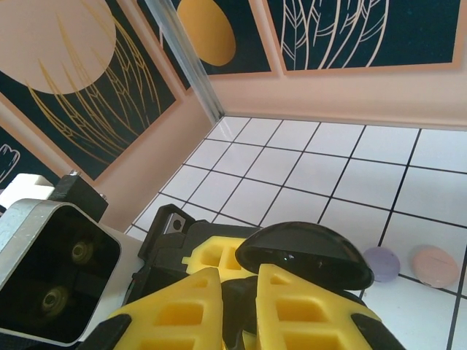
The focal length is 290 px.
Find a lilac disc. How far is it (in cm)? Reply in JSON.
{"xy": [381, 263], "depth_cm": 38.7}
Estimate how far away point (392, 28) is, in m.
0.47
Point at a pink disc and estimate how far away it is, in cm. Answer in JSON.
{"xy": [432, 266], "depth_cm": 36.2}
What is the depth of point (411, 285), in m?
0.37
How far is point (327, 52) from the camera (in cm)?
57.0
